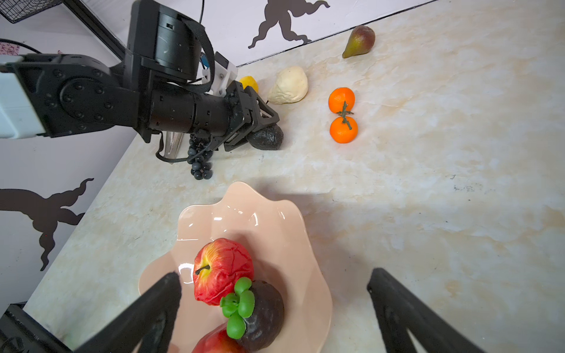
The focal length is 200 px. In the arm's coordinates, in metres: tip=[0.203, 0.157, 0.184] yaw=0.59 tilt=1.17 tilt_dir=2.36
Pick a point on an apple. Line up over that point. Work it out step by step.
Apple: pixel (222, 261)
Spot straight below the gripper: (325, 302)
Error right in the image ~ -0.110 m
Error up in the image ~ 0.041 m
Image right, in the arm's axes = (cos(yaw), sin(yaw)) = (cos(0.59), sin(0.59)) = (0.831, 0.556)
Image up, in the arm's axes = (-sin(yaw), cos(yaw)) = (-0.556, 0.831)
Move = error right * image right + error up * image up = -0.110 * (0.831, 0.556) + 0.041 * (-0.556, 0.831) = (-0.114, -0.027) m
Target = tip + move = (0.203, 0.157) + (-0.114, -0.027) = (0.089, 0.130) m
Distance to move = sqrt((-0.114)**2 + (-0.027)**2) = 0.117 m
Already lined up (within 0.02 m)? 0.117 >= 0.02, so no
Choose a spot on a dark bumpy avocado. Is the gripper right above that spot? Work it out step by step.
Dark bumpy avocado: pixel (265, 138)
Spot straight below the gripper: (325, 302)
Error right in the image ~ -0.069 m
Error up in the image ~ 0.231 m
Image right, in the arm's axes = (cos(yaw), sin(yaw)) = (cos(0.59), sin(0.59)) = (0.831, 0.556)
Image up, in the arm's axes = (-sin(yaw), cos(yaw)) = (-0.556, 0.831)
Move = error right * image right + error up * image up = -0.069 * (0.831, 0.556) + 0.231 * (-0.556, 0.831) = (-0.186, 0.154) m
Target = tip + move = (0.203, 0.157) + (-0.186, 0.154) = (0.017, 0.311) m
Distance to move = sqrt((-0.186)**2 + 0.154**2) = 0.241 m
Lined up (within 0.02 m)? 0.241 >= 0.02, so no
